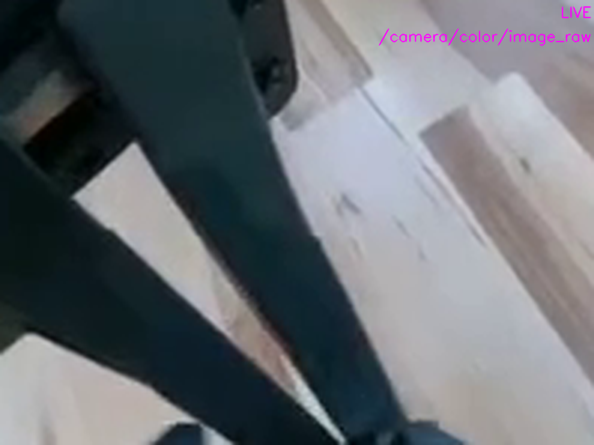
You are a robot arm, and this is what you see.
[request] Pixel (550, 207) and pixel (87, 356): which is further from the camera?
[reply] pixel (550, 207)
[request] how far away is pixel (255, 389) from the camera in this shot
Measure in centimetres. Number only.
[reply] 11.9
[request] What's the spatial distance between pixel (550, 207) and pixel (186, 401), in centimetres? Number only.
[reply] 25.7
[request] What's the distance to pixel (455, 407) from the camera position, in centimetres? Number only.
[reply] 32.8
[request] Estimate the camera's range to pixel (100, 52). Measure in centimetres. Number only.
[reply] 12.0
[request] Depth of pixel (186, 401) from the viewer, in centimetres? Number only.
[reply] 11.8
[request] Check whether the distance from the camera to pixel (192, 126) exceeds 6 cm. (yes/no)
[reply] yes
